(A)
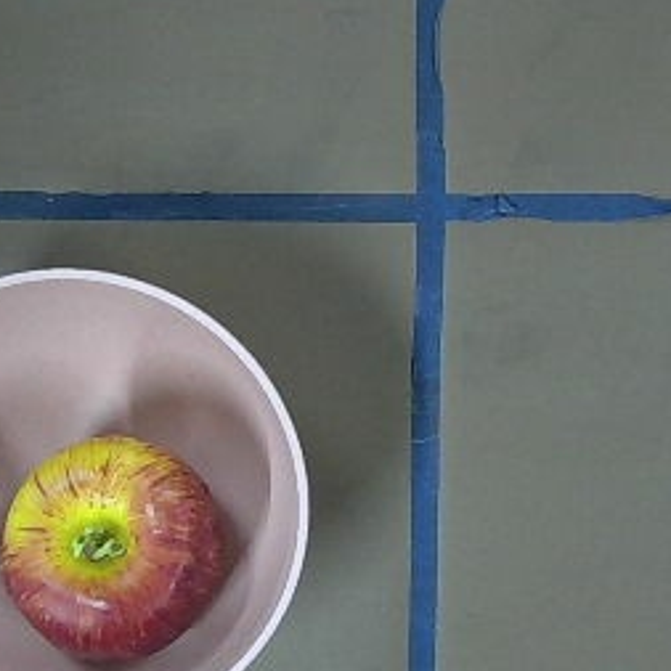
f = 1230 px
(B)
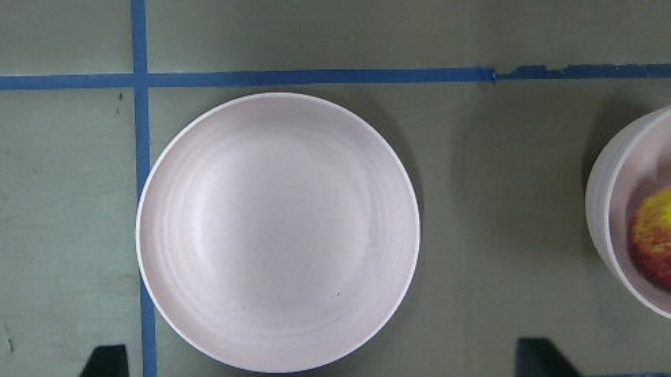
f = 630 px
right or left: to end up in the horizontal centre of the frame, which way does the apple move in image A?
right
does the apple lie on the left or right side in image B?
right
